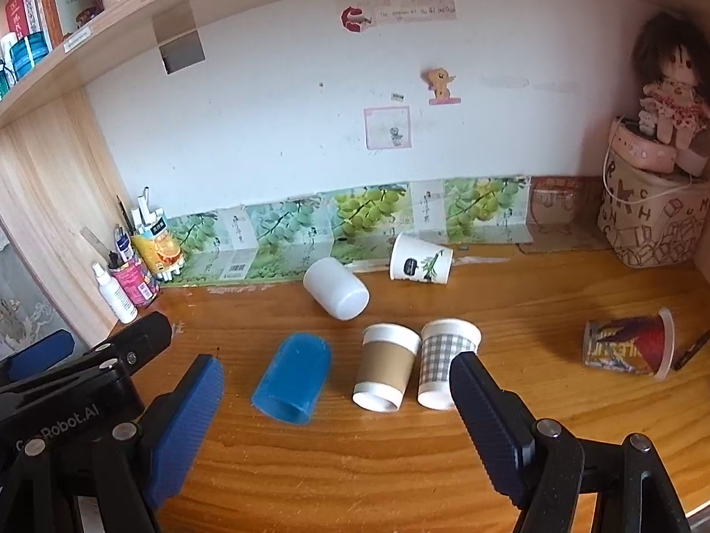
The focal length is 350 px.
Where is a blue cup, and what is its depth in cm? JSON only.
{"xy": [286, 394], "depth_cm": 35.3}
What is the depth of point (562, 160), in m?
0.497
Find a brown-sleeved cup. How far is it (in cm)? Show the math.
Location: (390, 348)
Edge pixels: (360, 362), (410, 373)
Size in pixels = sqrt((410 - 360)^2 + (373 - 362)^2) = 51 px
Actual size: about 5.6 cm
Distance = focal length * actual size / size in pixels = 350 * 5.6 / 51 = 38.4 cm
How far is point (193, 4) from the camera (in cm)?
25.2
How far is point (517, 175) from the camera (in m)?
0.530
